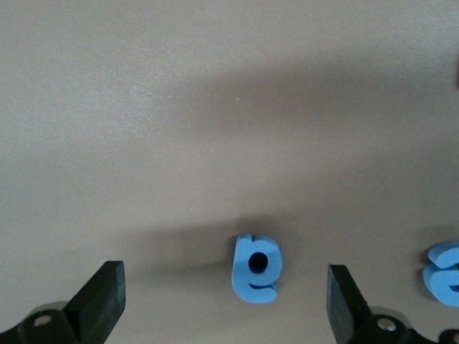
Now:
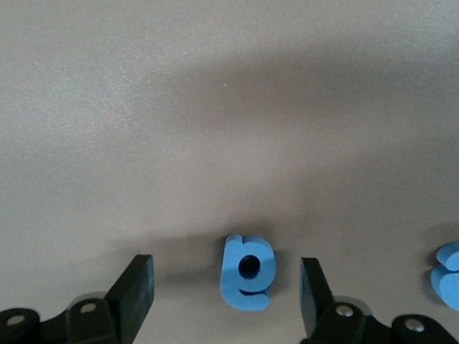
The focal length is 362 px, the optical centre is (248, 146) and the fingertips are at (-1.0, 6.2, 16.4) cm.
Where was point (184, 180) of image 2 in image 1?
[200, 184]
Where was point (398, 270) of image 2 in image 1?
[393, 268]
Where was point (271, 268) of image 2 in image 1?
[278, 265]
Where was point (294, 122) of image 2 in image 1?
[299, 133]
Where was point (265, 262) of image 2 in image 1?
[273, 259]
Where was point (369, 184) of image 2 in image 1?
[366, 189]
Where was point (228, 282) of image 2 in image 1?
[238, 276]
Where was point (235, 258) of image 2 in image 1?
[245, 255]
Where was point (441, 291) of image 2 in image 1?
[432, 287]
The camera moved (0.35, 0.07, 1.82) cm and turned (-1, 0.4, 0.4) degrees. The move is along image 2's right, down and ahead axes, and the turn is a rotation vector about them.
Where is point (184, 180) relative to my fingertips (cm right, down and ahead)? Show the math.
Same point in image 1: (200, 184)
Lens distortion: small
Without the rotation = (200, 184) rotated by (1, -0.4, -0.4) degrees = (198, 178)
Disparity in x = 198 - 184 = 14 px
Pixels from centre = 198 - 248 = -50 px
Depth = (focal length * move right - pixels from centre * move ahead) / disparity = (362 * 0.35 - (-50) * 1.82) / 14 = (126.7 - (-91)) / 14 = 217.7 / 14 = 15.5 cm
Right of the camera = (x - centre x) * depth / focal length = (184 - 248) * 15.5 / 362 = -2.7 cm
Down from the camera = (y - centre y) * depth / focal length = (180 - 146) * 15.5 / 362 = 1.5 cm
Offset = (right, down, depth) - fingertips = (-2.7, 1.5, 15.5) - (-1.0, 6.2, 16.4) = (-1.7, -4.7, -0.9) cm
Would closing now pinch that exact spot? no
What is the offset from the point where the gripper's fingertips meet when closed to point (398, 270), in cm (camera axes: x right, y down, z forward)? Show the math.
Same point in image 1: (393, 268)
Lens distortion: small, but there's too little parallax to triangulate reliably
Depth by eye ~ 16.8 cm
Right of the camera = (x - centre x) * depth / focal length = (398 - 248) * 16.8 / 362 = 7.0 cm
Down from the camera = (y - centre y) * depth / focal length = (270 - 146) * 16.8 / 362 = 5.8 cm
Offset = (right, down, depth) - fingertips = (7.0, 5.8, 16.8) - (-1.0, 6.2, 16.4) = (8.0, -0.4, 0.4) cm
Would closing now pinch that exact spot? no
